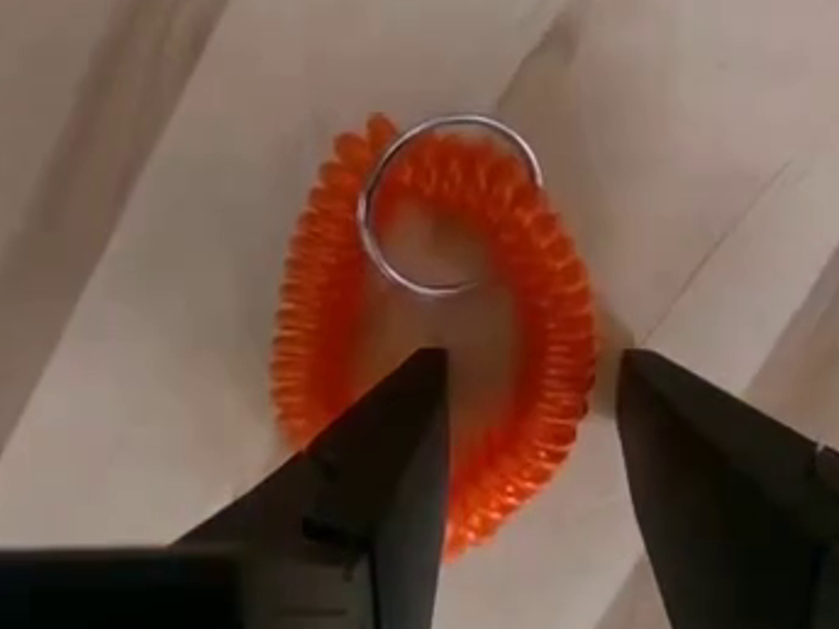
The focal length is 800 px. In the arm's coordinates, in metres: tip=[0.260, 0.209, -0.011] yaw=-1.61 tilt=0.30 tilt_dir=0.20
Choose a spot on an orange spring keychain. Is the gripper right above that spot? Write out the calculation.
Orange spring keychain: pixel (437, 330)
Going straight down, the gripper lands at: (544, 379)
Error right in the picture ≈ -0.014 m
Error up in the picture ≈ 0.007 m
Picture right, in the arm's axes = (cos(yaw), sin(yaw)) = (cos(-1.61), sin(-1.61)) = (-0.039, -0.999)
Picture up, in the arm's axes = (-sin(yaw), cos(yaw)) = (0.999, -0.039)
Move = error right × picture right + error up × picture up = -0.014 × (-0.039, -0.999) + 0.007 × (0.999, -0.039) = (0.008, 0.014) m
Goal = tip + move = (0.260, 0.209) + (0.008, 0.014) = (0.268, 0.223) m
Distance to move = √(0.008² + 0.014²) = 0.016 m
Lined up (within 0.02 m)? 0.016 < 0.02, so yes
